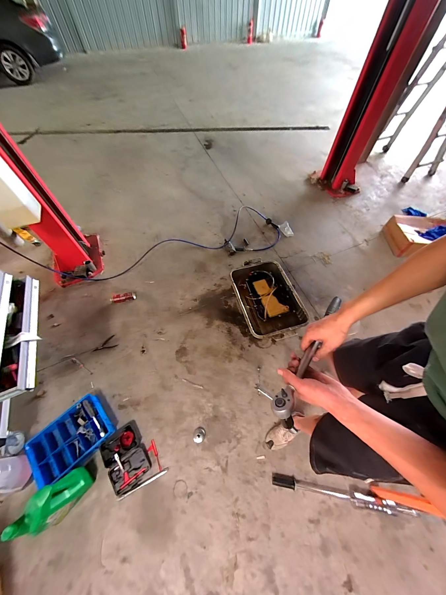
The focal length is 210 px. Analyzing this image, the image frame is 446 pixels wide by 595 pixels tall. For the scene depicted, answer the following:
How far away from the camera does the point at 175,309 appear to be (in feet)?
5.60

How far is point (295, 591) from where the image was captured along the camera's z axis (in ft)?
2.83

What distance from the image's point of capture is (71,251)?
1.83m

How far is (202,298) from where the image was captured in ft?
5.81

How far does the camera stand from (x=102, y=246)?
2330 mm

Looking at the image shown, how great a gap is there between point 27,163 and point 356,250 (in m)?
2.76

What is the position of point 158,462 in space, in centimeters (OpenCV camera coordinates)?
(-35.3, 90.2, 112.2)

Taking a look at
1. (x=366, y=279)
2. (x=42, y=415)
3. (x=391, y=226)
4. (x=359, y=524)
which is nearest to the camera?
(x=359, y=524)

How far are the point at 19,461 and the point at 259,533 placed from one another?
4.109 ft

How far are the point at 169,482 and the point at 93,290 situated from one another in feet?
5.20

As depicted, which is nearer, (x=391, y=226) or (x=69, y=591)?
(x=69, y=591)

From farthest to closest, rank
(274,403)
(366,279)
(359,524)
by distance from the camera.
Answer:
(366,279)
(359,524)
(274,403)

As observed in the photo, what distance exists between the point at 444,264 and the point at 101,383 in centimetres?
171.9

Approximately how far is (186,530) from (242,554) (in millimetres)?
269

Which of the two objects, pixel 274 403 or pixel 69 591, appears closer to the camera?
pixel 274 403

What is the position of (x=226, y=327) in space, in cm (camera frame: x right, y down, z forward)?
(2.9, 23.0, 158.0)

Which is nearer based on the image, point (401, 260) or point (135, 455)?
point (135, 455)

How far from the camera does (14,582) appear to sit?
2.960ft

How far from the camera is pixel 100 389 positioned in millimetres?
1378

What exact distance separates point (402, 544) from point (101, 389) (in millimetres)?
1771

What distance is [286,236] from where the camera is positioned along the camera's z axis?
2.21 meters

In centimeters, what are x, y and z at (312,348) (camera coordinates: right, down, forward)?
(22.3, 12.6, 51.1)

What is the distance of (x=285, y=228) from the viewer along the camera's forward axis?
88.96 inches
